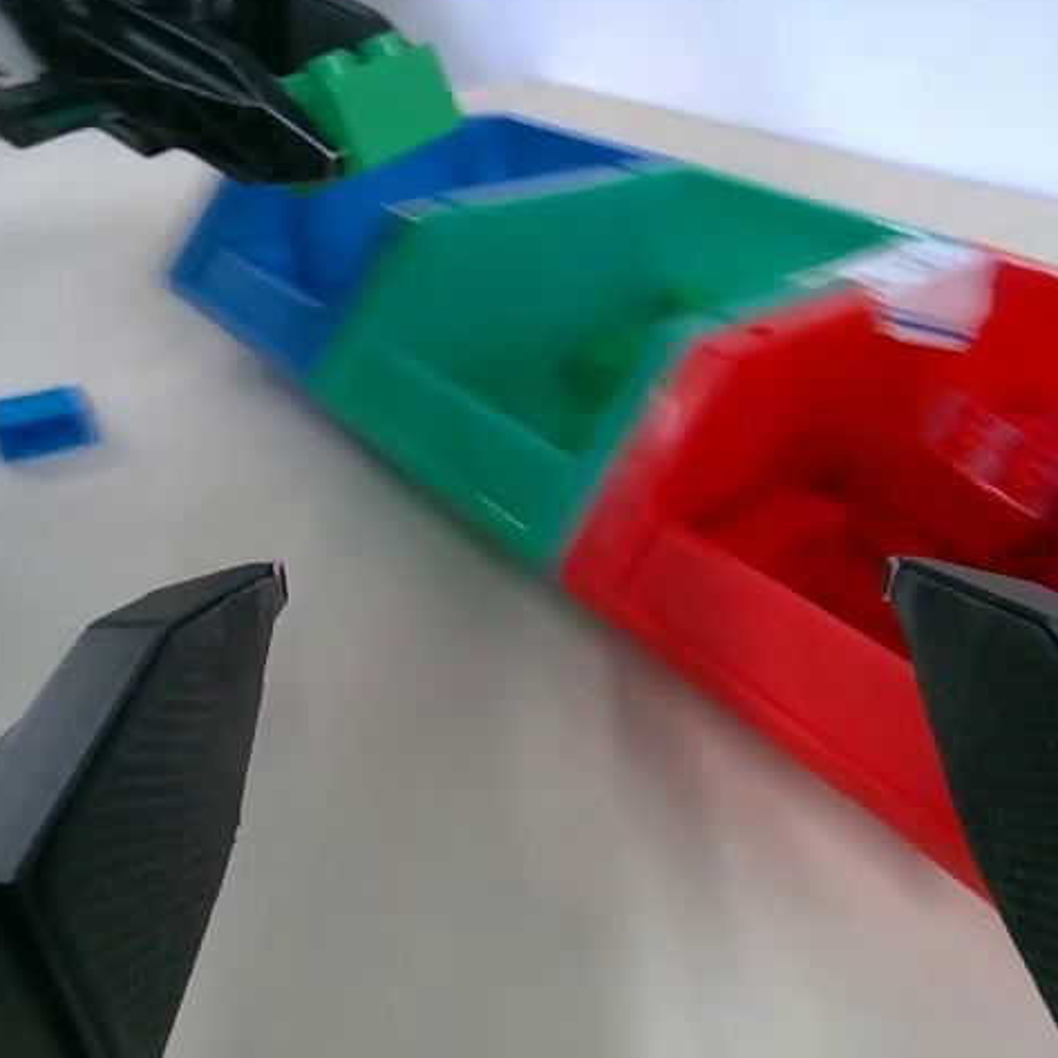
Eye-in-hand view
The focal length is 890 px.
> Two claims: the blue block located at column 30, row 426 is to the left of the green block located at column 383, row 101, or the blue block located at column 30, row 426 is to the right of the green block located at column 383, row 101, from the camera's view. Which direction appears in the true claim: right or left? Format: JSON
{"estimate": "left"}
> Imagine a barrier running down the left edge of the frame. Which would be nearer to it sideways, the green block located at column 383, row 101 or the blue block located at column 30, row 426? Format: JSON
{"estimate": "the blue block"}
> If you slide a card upward over the picture from the bottom, which of the blue block located at column 30, row 426 or the green block located at column 383, row 101 disappears sooner? Format: JSON
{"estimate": "the blue block"}
